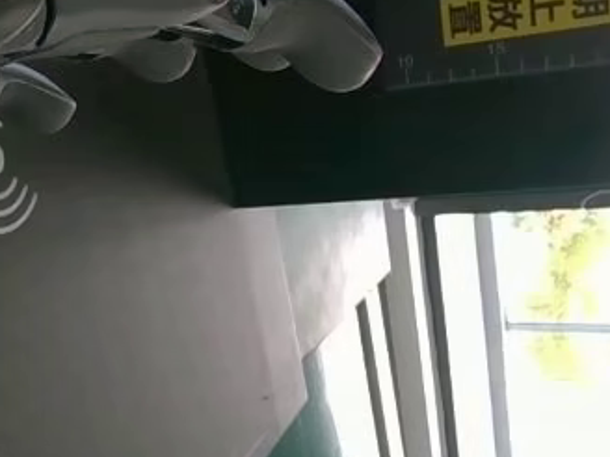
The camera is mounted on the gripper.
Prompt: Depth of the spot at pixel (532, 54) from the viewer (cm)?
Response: 33.2 cm

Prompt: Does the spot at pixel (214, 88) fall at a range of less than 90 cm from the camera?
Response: Yes

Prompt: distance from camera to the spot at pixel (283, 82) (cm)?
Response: 37.7 cm

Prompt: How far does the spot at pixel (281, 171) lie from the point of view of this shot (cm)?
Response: 39.2 cm

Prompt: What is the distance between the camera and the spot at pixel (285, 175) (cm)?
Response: 39.3 cm

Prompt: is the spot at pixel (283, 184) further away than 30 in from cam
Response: No

